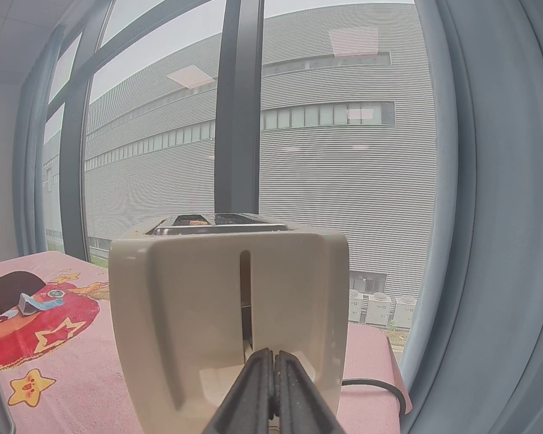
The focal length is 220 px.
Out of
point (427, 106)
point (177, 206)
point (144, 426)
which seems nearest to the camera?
point (144, 426)

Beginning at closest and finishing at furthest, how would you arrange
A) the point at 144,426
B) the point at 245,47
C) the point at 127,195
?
1. the point at 144,426
2. the point at 245,47
3. the point at 127,195

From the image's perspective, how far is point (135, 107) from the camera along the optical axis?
100.1cm

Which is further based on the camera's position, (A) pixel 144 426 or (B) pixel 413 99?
(B) pixel 413 99

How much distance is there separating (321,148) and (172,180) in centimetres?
63.9

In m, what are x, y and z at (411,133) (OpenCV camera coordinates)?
(0.378, -0.237, 0.522)

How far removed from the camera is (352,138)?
58.6 cm

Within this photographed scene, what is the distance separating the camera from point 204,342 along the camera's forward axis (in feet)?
0.265

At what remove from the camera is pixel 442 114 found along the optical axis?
33.7cm

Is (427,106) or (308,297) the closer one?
(308,297)

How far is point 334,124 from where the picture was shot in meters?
0.604

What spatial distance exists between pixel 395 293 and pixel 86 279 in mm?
840

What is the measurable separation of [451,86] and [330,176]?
37.7 cm

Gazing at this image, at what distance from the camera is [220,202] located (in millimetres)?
673

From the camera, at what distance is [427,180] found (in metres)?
0.517

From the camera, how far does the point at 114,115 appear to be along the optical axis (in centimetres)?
108.9

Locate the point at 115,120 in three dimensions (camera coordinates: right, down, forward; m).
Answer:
(-0.913, -0.587, 1.087)

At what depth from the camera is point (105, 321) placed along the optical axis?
0.265 meters

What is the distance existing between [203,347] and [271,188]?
631 mm

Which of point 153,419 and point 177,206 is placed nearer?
point 153,419

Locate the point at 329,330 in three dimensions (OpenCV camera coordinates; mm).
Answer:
(30, 58, 101)

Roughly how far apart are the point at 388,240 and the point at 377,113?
1.177 ft

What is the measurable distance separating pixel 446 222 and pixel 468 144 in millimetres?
157
